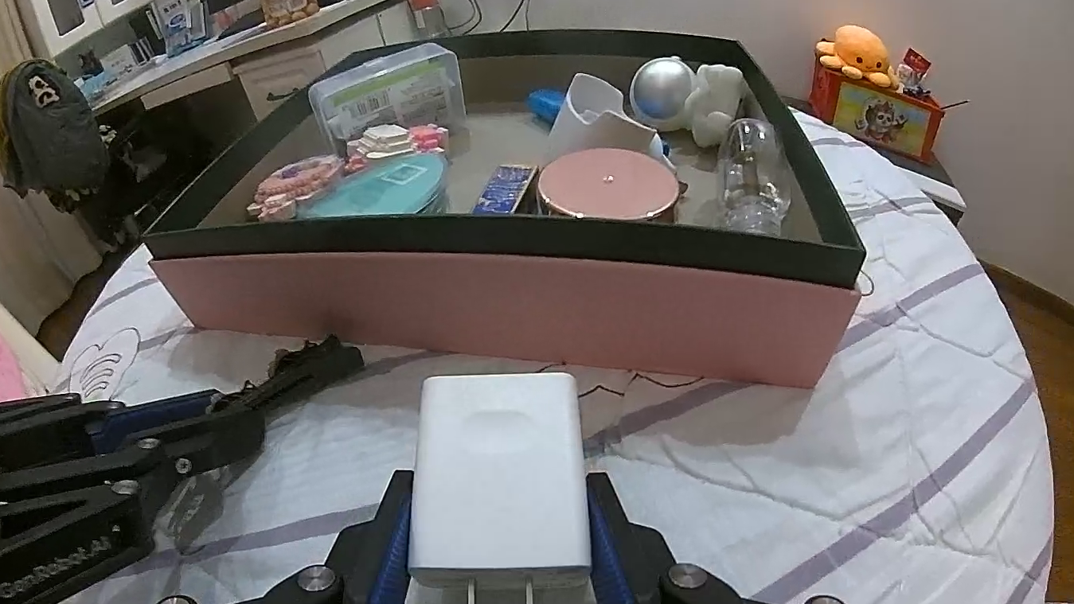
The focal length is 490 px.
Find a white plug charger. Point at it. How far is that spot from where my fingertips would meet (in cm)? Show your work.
Where the fingertips would meet: at (501, 499), depth ≈ 12.9 cm
White plug charger: at (499, 473), depth ≈ 10.6 cm
Forward = object depth - fingertip depth = 10.6 - 12.9 = -2.3 cm
Right of the fingertips ≈ -0.1 cm
Down from the fingertips ≈ -1.2 cm
Distance = √(forward² + right² + down²) = √((-2.3)² + (-0.1)² + (-1.2)²) = 2.6 cm
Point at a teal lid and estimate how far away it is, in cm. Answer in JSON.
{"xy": [397, 186], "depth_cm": 19.3}
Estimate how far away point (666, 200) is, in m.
0.132
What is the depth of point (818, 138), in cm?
25.0
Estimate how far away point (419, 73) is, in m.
0.250
